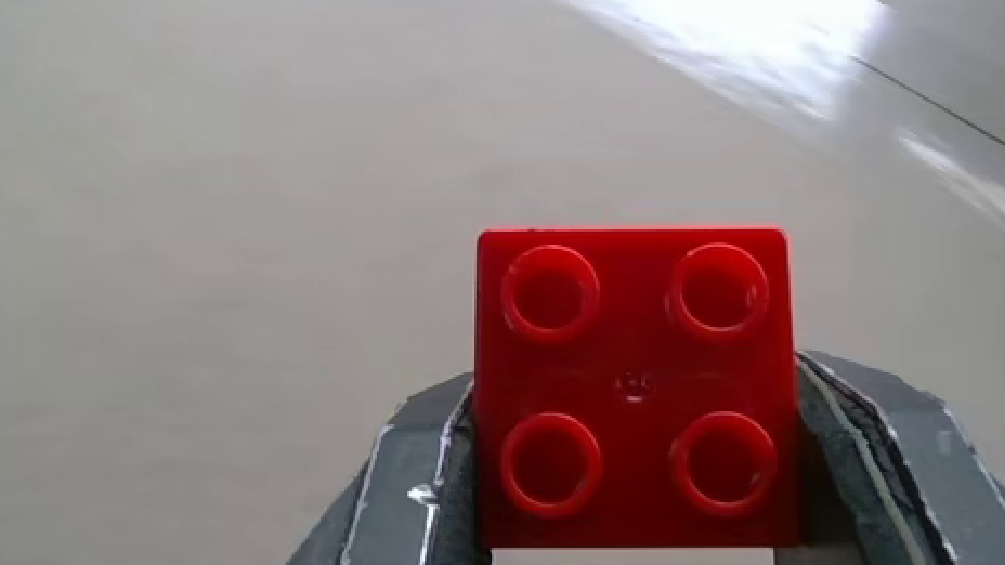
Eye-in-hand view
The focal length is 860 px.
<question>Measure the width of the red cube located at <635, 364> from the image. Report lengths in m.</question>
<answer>0.031 m.</answer>
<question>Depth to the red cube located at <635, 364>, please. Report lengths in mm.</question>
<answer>83 mm.</answer>
